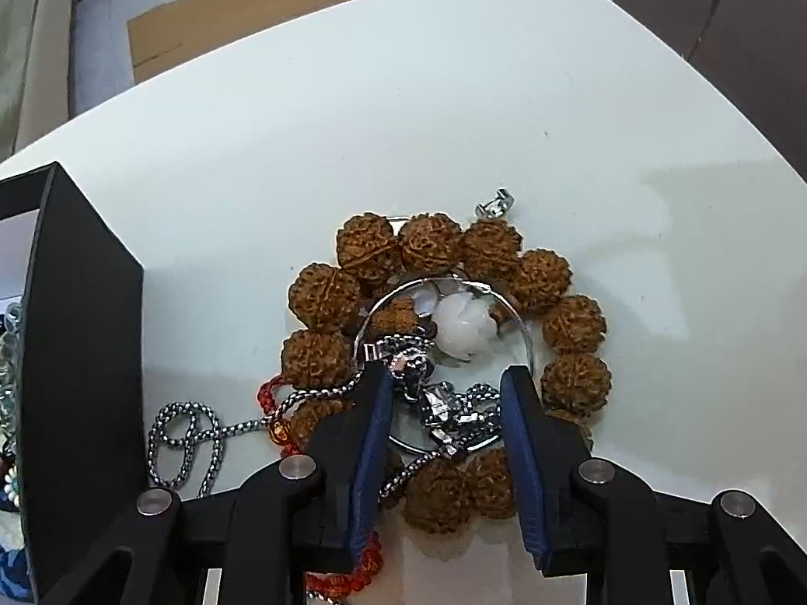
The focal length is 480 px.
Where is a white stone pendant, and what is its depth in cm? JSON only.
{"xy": [460, 326], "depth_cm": 12.8}
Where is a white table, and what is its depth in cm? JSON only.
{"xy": [360, 89], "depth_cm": 18.8}
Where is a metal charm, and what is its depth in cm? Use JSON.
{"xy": [438, 403], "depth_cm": 12.0}
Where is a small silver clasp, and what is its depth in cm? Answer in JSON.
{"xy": [495, 203], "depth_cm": 15.7}
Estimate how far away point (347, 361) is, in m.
0.120
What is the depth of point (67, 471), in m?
0.072
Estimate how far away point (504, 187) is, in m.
0.168
